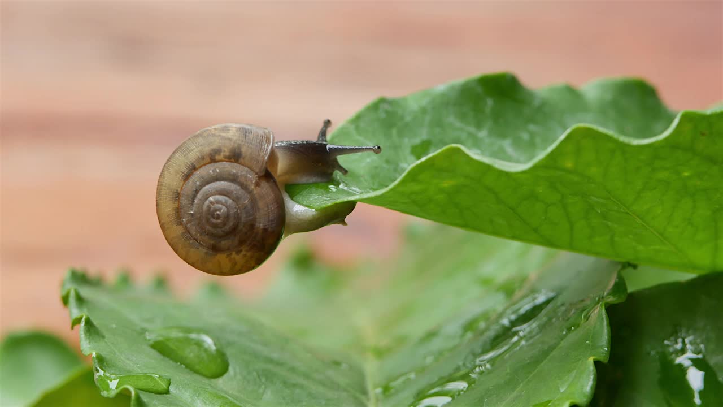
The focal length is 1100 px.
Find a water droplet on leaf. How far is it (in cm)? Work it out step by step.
Pixel: (190, 350)
Edges: (149, 332), (227, 367)
Apparent size = sqrt((227 - 149)**2 + (367 - 332)**2) = 85 px
True size ~ 1.1 cm
Distance from the camera = focal length * true size / apparent size = 1100 * 1.1 / 85 = 14.2 cm
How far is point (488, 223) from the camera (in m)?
0.129
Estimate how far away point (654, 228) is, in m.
0.127
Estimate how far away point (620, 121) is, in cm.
16.3
